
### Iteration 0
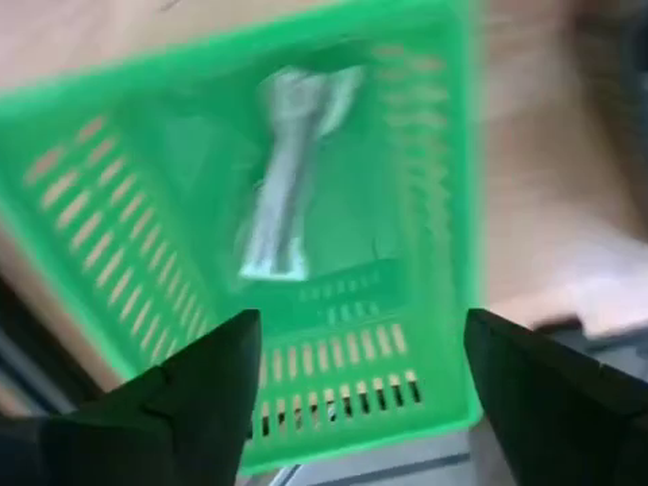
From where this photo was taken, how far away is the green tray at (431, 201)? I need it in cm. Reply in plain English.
The camera is 13.3 centimetres from the green tray at (431, 201).

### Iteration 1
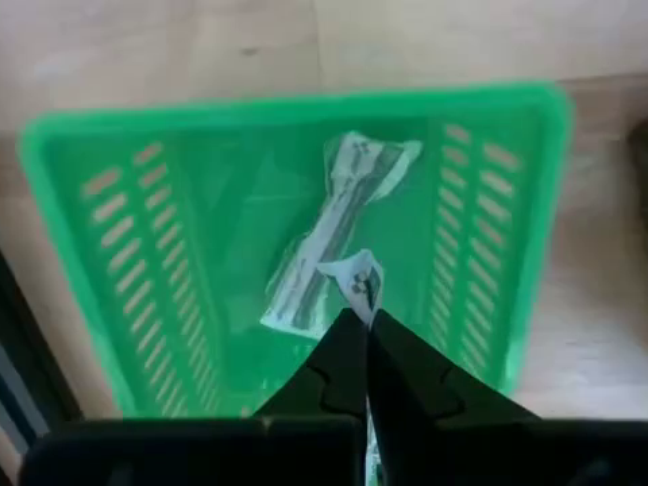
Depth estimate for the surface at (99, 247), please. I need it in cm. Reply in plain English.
Around 10.6 centimetres.
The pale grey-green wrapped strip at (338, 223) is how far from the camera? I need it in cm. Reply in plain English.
It's 14.2 centimetres away.
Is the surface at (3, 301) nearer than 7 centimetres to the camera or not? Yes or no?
No

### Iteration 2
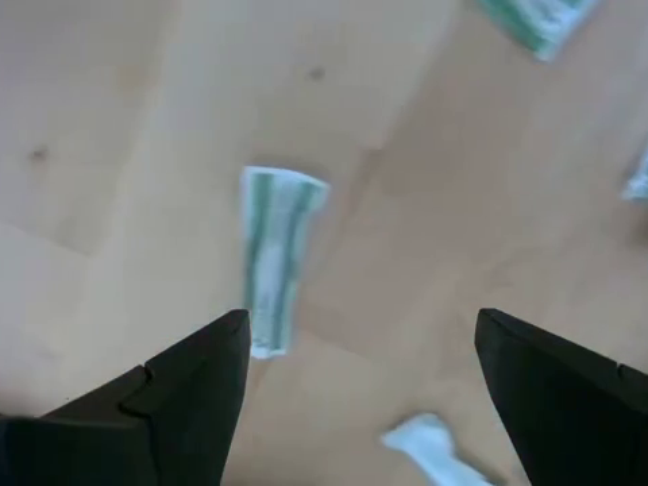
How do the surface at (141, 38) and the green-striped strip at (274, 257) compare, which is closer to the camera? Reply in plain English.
The surface at (141, 38), it seems.
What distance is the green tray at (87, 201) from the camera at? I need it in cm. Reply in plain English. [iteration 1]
The green tray at (87, 201) sits about 10.1 centimetres away.

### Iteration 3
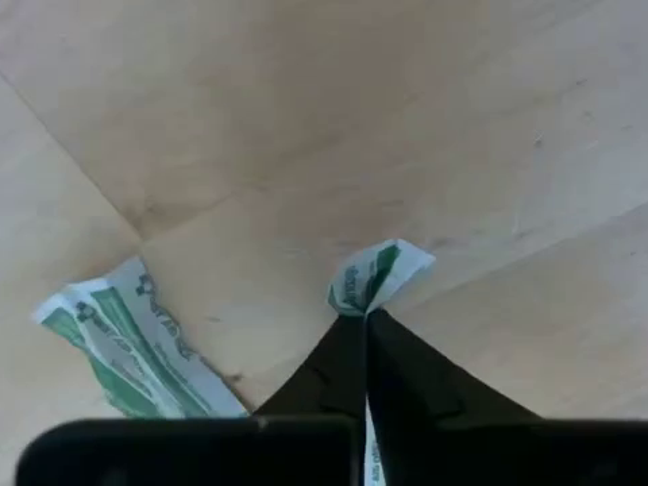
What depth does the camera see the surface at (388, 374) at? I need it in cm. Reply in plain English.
Looks like 7.9 centimetres.
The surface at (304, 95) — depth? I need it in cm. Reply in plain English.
8.1 centimetres from the camera.
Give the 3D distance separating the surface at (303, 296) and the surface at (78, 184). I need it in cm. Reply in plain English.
They're about 5.2 centimetres apart.

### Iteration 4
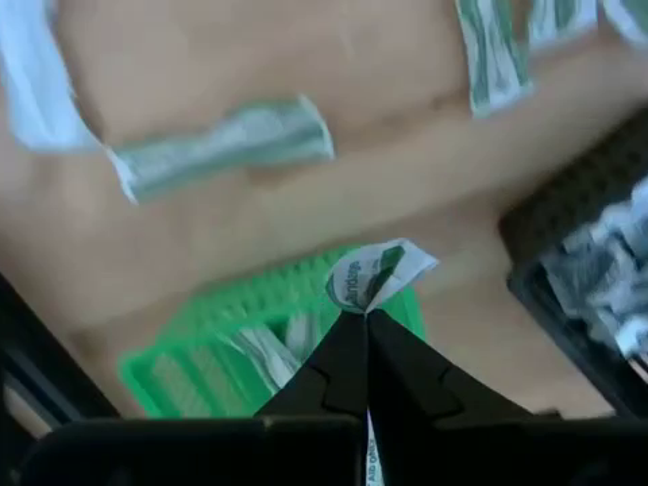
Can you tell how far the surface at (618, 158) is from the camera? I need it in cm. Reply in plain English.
Estimated at 17.1 centimetres.
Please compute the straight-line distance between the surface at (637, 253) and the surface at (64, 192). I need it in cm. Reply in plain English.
Roughly 24.8 centimetres.

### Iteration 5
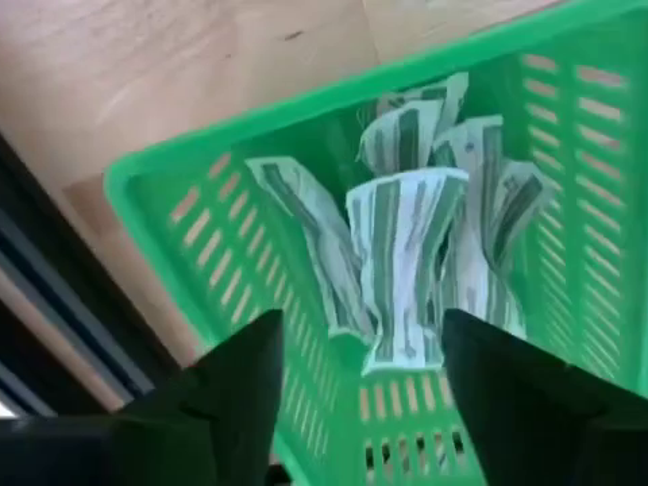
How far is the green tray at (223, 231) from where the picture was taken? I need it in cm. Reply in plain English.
I'd say 12.6 centimetres.
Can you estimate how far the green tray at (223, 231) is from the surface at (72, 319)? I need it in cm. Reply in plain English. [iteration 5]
Roughly 8.0 centimetres in a straight line.
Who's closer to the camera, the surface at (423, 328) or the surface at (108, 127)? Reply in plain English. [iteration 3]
The surface at (108, 127) is closest.
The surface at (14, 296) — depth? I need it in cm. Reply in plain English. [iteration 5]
17.4 centimetres or so.
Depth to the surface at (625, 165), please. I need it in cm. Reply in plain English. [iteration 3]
Roughly 9.1 centimetres from the viewpoint.
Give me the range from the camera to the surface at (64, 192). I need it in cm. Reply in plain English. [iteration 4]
18.0 centimetres or so.
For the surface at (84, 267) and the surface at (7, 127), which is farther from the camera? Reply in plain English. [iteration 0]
The surface at (84, 267) is farther.
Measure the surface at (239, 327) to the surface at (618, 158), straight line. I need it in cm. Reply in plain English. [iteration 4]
The distance is about 15.9 centimetres.
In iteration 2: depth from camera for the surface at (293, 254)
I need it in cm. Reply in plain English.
Roughly 18.9 centimetres from the viewpoint.
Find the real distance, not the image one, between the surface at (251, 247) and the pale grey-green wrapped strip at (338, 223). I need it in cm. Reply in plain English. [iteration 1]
approx 3.6 centimetres
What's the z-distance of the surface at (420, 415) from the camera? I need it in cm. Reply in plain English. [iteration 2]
Looks like 22.4 centimetres.
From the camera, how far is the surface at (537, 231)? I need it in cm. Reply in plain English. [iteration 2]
It's about 18.9 centimetres away.
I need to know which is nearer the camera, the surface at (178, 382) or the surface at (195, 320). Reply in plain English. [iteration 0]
The surface at (178, 382) sits closer.
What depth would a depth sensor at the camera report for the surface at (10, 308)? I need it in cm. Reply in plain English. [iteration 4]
Looks like 19.3 centimetres.
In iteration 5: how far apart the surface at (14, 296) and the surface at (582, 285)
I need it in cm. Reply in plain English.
I'd say 20.7 centimetres.
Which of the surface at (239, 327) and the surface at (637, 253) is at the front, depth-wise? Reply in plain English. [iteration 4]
the surface at (239, 327)
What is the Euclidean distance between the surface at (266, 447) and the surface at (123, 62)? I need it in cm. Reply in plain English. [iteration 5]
Approximately 11.3 centimetres.
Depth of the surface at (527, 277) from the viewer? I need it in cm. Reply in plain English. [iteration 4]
Looks like 15.9 centimetres.
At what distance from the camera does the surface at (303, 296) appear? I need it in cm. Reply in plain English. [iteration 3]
About 10.2 centimetres.
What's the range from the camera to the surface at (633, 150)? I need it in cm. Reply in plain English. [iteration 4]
The depth is 16.9 centimetres.
